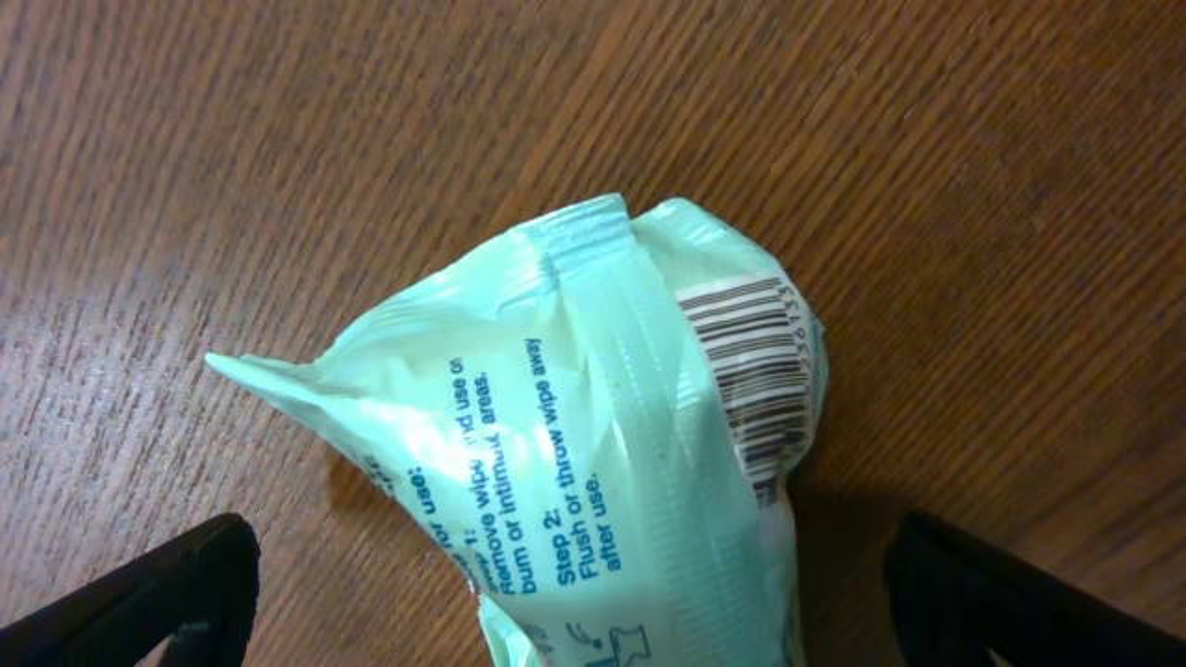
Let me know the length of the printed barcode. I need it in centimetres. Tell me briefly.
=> Based on the photo, the length of the printed barcode is estimated at 2.2 cm.
